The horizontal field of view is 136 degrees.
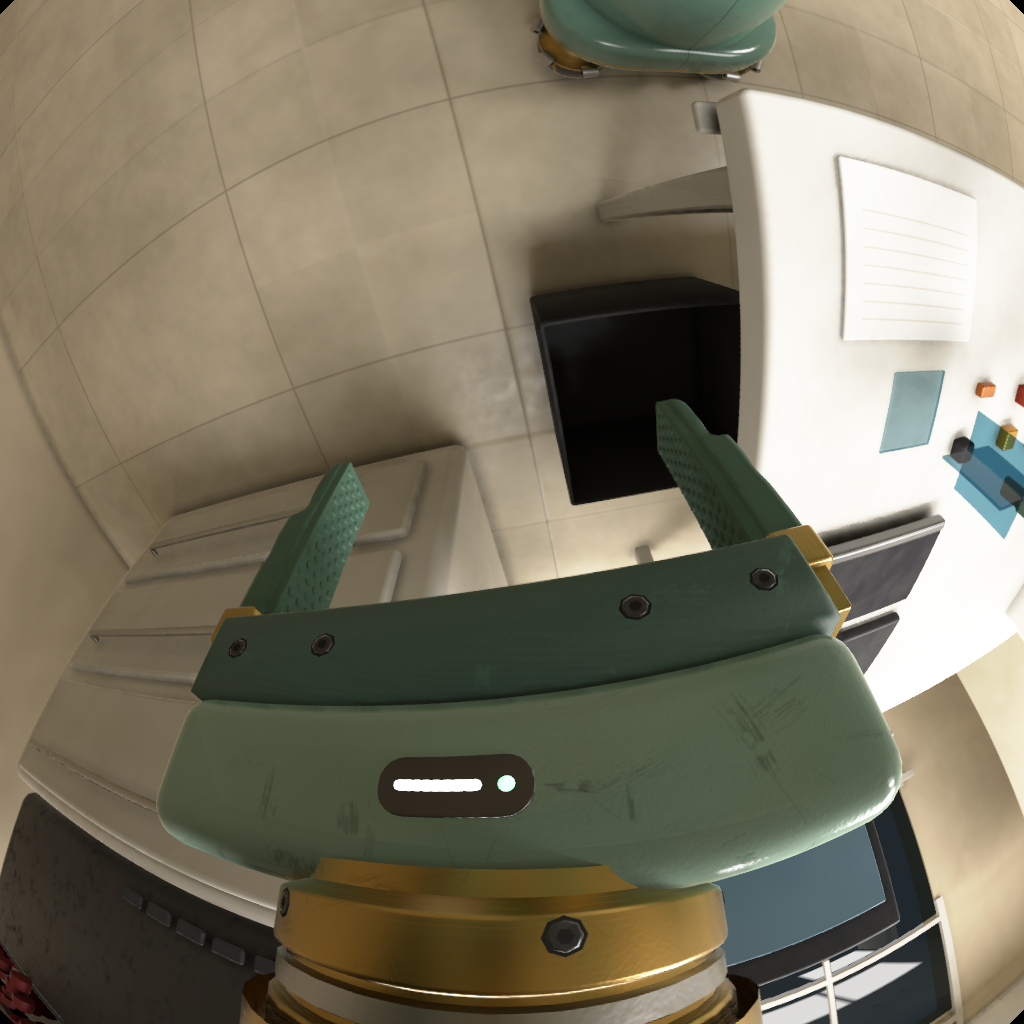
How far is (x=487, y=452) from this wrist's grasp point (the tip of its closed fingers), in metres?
1.046

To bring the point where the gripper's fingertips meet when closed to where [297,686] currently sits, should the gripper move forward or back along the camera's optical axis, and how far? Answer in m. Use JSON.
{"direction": "back", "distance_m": 0.093}

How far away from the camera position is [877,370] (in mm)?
267

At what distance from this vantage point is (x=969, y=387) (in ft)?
0.857

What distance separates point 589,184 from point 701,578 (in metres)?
1.042

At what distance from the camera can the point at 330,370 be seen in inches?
40.40

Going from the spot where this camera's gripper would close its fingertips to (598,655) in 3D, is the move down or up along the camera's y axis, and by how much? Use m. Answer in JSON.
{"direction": "down", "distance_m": 0.040}

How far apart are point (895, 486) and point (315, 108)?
129.5 cm

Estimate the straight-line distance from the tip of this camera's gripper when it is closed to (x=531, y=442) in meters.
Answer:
1.033

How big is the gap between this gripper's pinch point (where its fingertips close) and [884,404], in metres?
0.382

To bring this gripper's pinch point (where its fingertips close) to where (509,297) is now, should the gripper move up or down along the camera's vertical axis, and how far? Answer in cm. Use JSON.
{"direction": "up", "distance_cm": 48.8}

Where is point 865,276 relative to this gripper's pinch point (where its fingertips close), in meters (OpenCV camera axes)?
(0.277, -0.161, 0.066)

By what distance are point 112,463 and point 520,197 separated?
1682mm

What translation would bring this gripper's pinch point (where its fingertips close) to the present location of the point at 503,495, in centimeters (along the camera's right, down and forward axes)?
(-2.2, -2.8, 112.0)

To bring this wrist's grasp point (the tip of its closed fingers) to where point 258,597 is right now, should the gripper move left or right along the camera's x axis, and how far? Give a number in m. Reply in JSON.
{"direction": "left", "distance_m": 0.063}

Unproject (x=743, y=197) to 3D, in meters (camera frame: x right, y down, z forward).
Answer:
(0.167, -0.226, 0.220)

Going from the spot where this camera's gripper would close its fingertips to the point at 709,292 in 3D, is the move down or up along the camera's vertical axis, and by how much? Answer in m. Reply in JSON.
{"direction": "up", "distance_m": 0.401}

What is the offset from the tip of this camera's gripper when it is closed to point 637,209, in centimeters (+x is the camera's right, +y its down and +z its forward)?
(20.8, -47.2, 40.9)

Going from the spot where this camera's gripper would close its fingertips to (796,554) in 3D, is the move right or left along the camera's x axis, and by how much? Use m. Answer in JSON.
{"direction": "right", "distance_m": 0.049}

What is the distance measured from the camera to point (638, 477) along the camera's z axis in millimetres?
901
